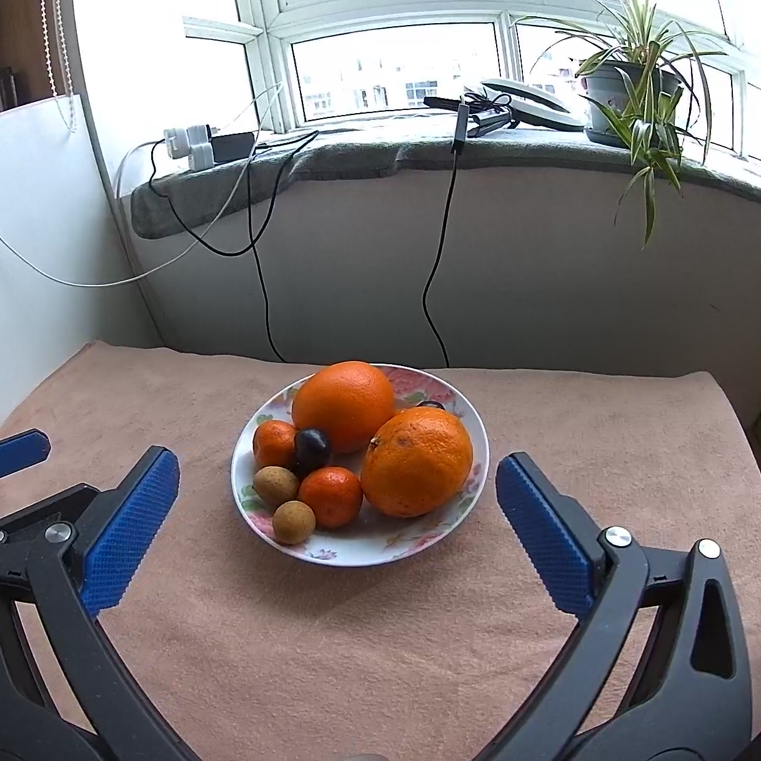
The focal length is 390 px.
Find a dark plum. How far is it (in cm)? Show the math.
Location: (313, 447)
Edge pixels: (312, 428), (312, 471)
Apparent span = 471 - 428 = 43 px
Real span: about 2.8 cm
Depth = focal length * real span / apparent span = 390 * 2.8 / 43 = 25.4 cm
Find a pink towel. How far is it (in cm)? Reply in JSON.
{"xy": [613, 436], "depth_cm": 24.7}
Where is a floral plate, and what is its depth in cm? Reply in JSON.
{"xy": [395, 545], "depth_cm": 19.8}
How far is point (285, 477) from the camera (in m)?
0.234
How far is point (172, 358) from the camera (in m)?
0.448
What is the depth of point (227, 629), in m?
0.181
